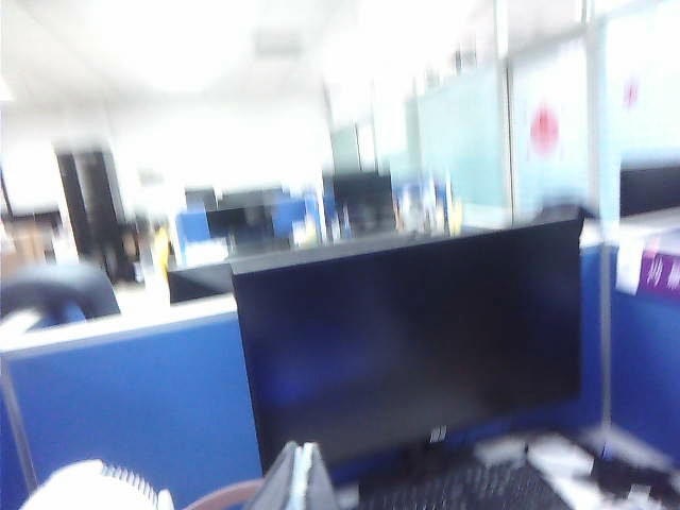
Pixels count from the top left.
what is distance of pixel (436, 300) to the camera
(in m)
0.803
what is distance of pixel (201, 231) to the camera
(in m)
3.205
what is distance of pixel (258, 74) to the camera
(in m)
5.012
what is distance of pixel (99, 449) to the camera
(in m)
0.833
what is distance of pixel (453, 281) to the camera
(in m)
0.806
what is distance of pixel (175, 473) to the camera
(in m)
0.877
